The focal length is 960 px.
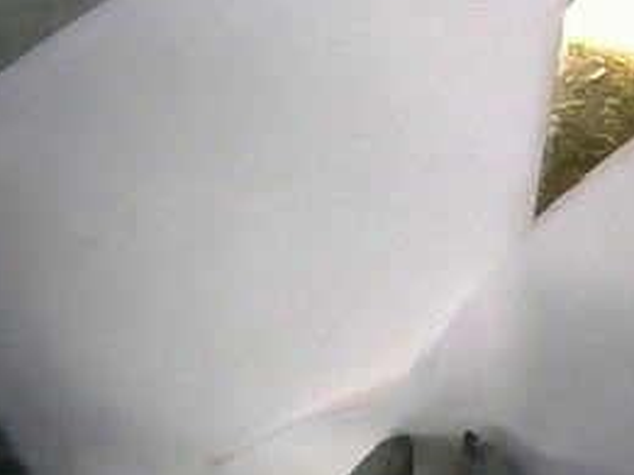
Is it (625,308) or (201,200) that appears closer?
(625,308)

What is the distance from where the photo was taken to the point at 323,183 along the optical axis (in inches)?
5.77

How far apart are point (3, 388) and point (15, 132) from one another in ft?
0.144

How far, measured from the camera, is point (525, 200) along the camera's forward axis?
0.137m

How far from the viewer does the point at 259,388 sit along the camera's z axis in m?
0.158

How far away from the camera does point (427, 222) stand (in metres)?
0.142

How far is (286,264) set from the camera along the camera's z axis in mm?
151

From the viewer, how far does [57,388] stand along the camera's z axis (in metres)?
0.169

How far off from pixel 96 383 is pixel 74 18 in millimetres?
58

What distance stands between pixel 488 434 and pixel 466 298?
0.071ft

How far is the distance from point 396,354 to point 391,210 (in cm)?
2.3

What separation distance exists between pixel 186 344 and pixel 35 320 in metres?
0.027

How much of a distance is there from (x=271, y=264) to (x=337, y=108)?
27 millimetres

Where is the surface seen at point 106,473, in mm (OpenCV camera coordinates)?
(-36, 41, 170)

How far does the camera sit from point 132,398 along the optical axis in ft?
0.542

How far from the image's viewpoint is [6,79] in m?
0.162

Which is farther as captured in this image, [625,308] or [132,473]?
[132,473]

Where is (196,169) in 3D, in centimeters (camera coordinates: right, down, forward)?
(-1.8, -1.0, 15.3)

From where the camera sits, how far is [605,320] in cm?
13.3

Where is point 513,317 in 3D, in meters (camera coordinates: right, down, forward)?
(0.029, 0.012, 0.139)
